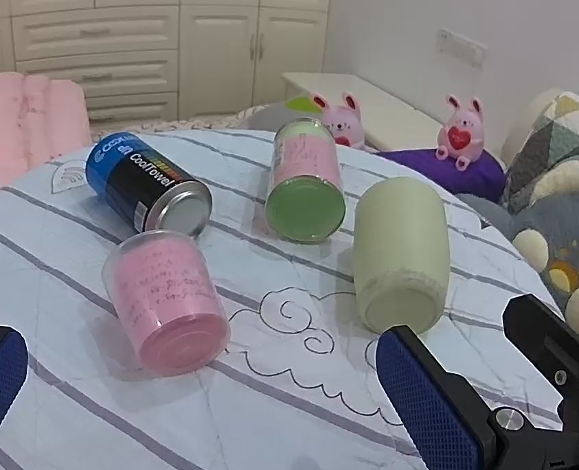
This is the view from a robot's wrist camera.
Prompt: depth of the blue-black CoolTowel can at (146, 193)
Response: That's 11.9 inches.

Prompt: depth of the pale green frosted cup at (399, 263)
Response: That's 10.7 inches.

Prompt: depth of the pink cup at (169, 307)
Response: That's 8.5 inches.

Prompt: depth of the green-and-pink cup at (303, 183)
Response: That's 13.3 inches.

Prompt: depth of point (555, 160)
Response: That's 33.8 inches.

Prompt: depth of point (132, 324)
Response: That's 8.5 inches.

